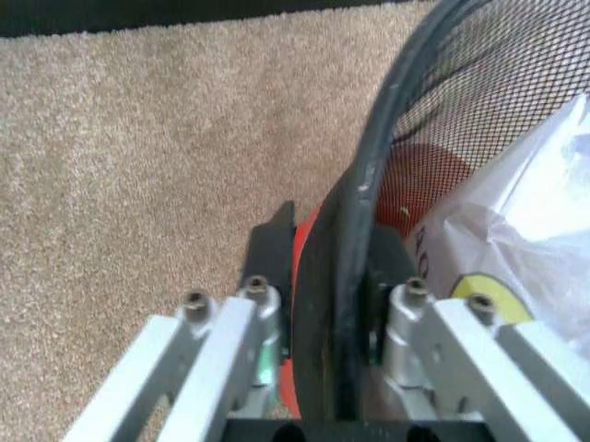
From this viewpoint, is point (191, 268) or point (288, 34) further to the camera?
point (288, 34)

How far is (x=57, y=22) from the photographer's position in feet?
0.96

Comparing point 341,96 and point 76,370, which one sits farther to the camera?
point 341,96

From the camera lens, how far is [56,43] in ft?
0.99

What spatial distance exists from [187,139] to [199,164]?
25 mm

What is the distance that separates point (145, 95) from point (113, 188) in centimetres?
8.3

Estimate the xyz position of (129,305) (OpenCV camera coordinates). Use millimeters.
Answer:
(-160, 60, 291)

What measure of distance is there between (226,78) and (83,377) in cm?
26.9

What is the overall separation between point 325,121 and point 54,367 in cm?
33.9

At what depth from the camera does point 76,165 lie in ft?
0.96

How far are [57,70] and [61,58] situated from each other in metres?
0.01

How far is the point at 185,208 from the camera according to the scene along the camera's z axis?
1.047ft

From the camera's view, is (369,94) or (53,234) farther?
(369,94)

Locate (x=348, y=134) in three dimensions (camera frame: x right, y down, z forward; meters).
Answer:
(0.071, -0.086, 0.385)

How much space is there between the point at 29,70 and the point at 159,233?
6.74 inches

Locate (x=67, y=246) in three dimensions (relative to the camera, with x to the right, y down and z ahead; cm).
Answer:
(-21.3, 1.6, 28.2)

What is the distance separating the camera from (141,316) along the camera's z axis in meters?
0.29

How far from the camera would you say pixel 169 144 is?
0.32 metres

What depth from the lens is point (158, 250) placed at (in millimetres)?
306

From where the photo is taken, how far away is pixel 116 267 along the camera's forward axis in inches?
11.52

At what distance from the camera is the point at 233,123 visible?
345mm
